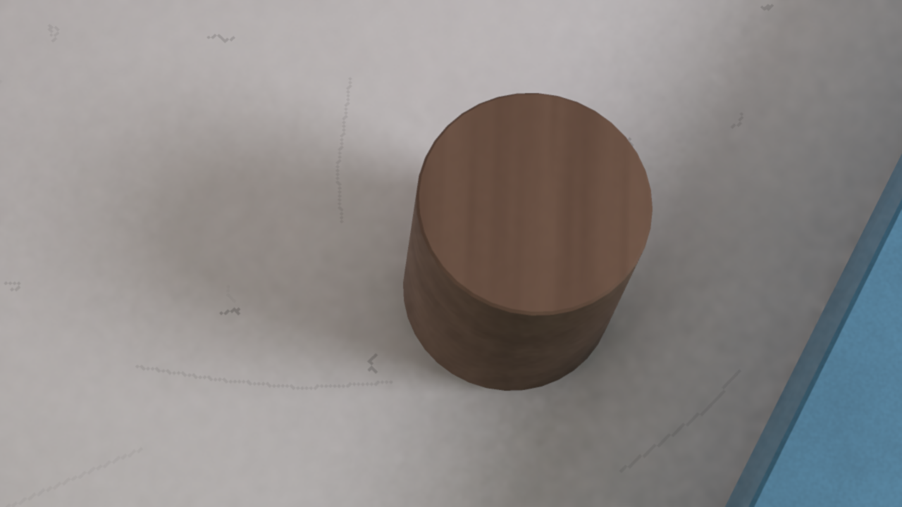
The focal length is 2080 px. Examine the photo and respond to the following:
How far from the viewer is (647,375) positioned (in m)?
0.416

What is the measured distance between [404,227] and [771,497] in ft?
0.335

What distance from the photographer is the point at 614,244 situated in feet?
1.211

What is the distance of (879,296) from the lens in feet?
1.222

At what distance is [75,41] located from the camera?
0.431 metres

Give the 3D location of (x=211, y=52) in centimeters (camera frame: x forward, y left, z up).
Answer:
(43.2, 5.0, 4.2)

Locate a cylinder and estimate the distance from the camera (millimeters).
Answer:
(523, 239), 368 millimeters

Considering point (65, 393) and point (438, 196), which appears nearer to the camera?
point (438, 196)

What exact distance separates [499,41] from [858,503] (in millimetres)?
132

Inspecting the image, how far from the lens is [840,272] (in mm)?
426

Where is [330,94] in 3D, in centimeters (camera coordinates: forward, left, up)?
(43.1, 2.5, 3.3)

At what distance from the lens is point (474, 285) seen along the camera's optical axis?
1.198 feet

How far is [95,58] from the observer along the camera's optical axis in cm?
43.0

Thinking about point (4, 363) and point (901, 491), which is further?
point (4, 363)

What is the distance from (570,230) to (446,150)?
0.027 meters

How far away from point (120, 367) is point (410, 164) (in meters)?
0.072

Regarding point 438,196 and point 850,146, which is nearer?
point 438,196

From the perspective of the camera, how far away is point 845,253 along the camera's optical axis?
0.427m
